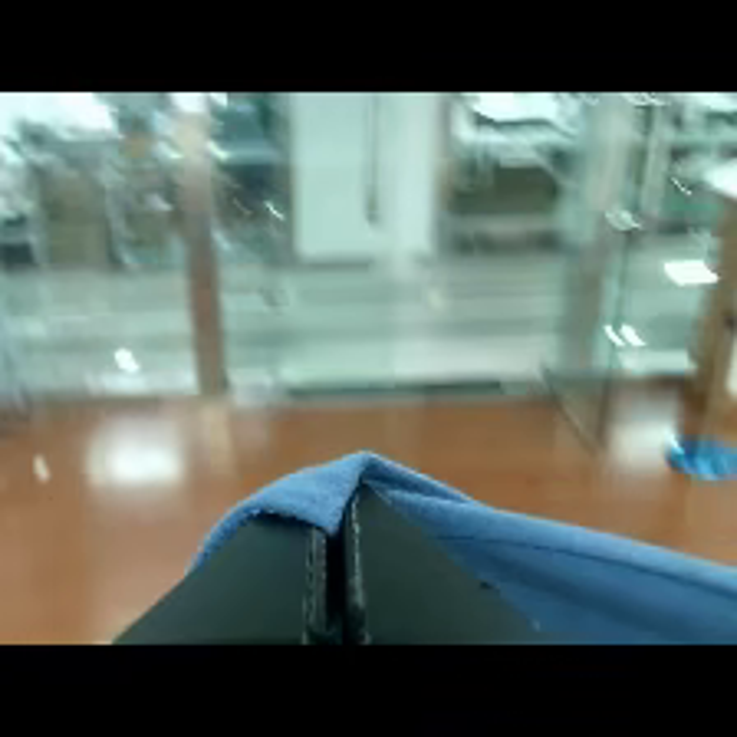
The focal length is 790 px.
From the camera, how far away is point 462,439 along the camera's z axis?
1374 mm

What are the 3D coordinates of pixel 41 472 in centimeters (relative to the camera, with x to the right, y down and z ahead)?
(-50.7, 15.3, 132.6)

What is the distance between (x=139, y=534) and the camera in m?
1.165

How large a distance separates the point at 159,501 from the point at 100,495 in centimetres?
10.3

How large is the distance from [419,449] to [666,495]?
39.5cm

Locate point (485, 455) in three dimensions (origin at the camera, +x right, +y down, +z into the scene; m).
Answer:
(0.237, 0.125, 1.323)

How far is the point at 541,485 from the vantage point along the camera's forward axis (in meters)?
1.240

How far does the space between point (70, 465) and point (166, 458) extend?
0.161m

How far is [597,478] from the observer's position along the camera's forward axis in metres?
1.251

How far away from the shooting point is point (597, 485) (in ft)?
4.049

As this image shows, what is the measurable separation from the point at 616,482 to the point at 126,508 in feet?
2.512

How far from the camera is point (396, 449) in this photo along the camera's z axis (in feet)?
4.440

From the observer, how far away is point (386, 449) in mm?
1354

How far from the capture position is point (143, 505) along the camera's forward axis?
4.041ft

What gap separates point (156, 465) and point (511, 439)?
608 millimetres

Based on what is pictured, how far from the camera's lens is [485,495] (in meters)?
1.223

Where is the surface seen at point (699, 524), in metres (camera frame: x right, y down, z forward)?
(0.513, 0.207, 1.139)

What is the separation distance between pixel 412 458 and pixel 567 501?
26.2 cm
